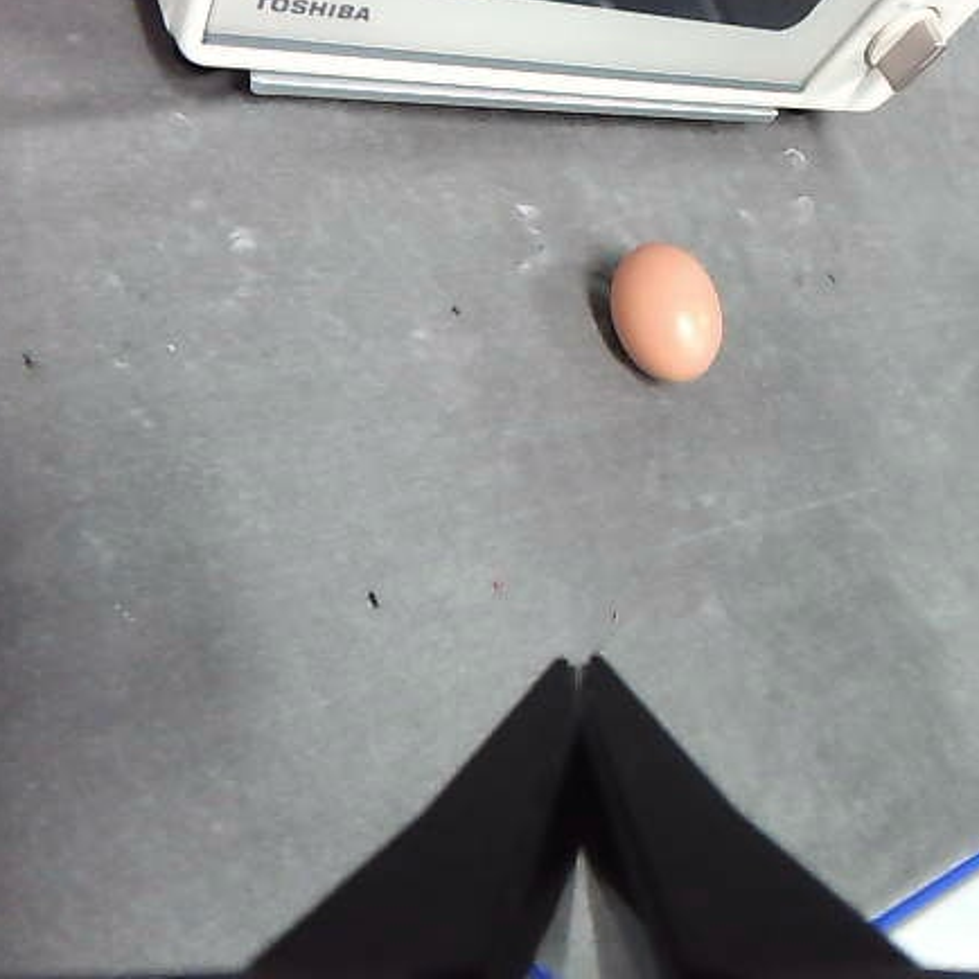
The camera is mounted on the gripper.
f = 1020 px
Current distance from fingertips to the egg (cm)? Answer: The straight-line distance between the gripper tips and the egg is 29.1cm.
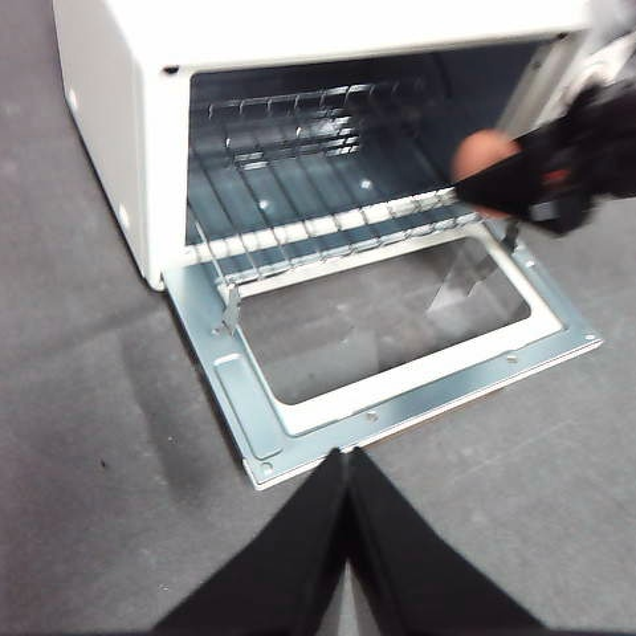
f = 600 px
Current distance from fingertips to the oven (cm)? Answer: The straight-line distance between the gripper tips and the oven is 24.5cm.
